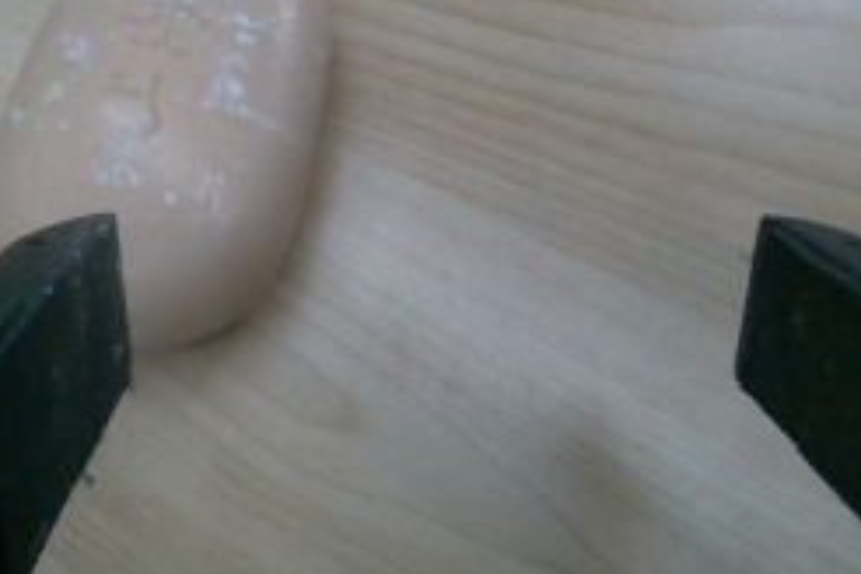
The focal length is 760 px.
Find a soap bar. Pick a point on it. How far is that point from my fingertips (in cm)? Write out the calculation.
Where the fingertips would meet: pixel (433, 257), depth ≈ 11.2 cm
Soap bar: pixel (166, 99), depth ≈ 13.0 cm
Ahead = object depth − fingertip depth = 13.0 − 11.2 = 1.8 cm
Right of the fingertips ≈ -4.4 cm
Down from the fingertips ≈ -2.6 cm
Total distance = √(ahead² + right² + down²) = √(1.8² + (-4.4)² + (-2.6)²) = 5.4 cm
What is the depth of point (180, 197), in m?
0.124
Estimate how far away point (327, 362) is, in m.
0.137
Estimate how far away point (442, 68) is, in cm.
16.6
